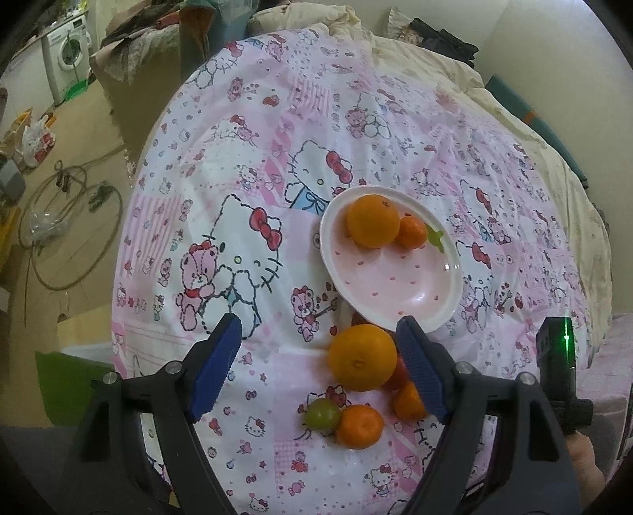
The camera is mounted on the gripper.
For point [484, 343] versus point [211, 447], the deeper object is point [484, 343].
The estimated depth of point [402, 147] from the camera is 418 mm.
The picture puts point [376, 303] at a depth of 258 mm.
The range from the camera to point [228, 79] is 296 mm.
Seen from the camera, point [285, 260] lies at a depth of 240 mm.
From point [402, 147] to point [484, 343] it is 370 mm.
The camera is separated from point [387, 156] by 355 mm.
The straight-line distance between point [376, 303] and point [228, 79] is 394 mm.
